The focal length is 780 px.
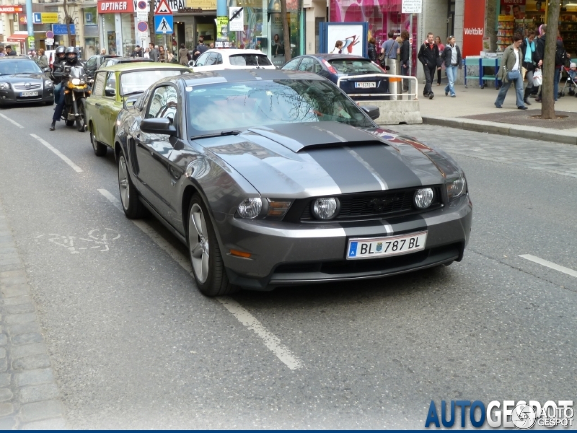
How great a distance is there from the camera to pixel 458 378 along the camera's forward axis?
409 centimetres

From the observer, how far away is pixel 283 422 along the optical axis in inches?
145

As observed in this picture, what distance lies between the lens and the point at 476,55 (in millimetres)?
27578

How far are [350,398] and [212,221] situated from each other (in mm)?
1729

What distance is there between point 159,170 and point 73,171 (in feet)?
18.4

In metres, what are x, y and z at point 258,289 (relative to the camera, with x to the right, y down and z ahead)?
(-0.19, 0.47, 5.00)

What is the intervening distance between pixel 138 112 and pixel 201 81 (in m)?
1.52

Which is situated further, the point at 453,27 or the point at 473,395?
the point at 453,27

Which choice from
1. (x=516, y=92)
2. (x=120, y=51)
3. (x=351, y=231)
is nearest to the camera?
(x=351, y=231)

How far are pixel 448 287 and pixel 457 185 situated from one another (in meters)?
0.75

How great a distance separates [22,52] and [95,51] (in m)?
12.6

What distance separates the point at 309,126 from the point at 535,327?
2302mm

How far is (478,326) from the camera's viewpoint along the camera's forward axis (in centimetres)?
482

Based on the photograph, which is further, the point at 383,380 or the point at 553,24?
the point at 553,24

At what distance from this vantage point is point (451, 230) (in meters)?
5.22

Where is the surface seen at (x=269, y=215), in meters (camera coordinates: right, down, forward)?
(-0.12, -0.01, 4.89)

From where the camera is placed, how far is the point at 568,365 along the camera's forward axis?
13.9 ft

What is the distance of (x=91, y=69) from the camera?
1270 inches

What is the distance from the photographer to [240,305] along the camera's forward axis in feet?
17.5

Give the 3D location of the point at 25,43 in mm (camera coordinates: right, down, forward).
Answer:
(-24151, -15914, 71688)

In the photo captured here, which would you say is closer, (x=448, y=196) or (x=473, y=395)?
(x=473, y=395)

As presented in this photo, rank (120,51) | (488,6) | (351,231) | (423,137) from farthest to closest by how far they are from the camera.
1. (120,51)
2. (488,6)
3. (423,137)
4. (351,231)

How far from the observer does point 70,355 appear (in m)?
4.55
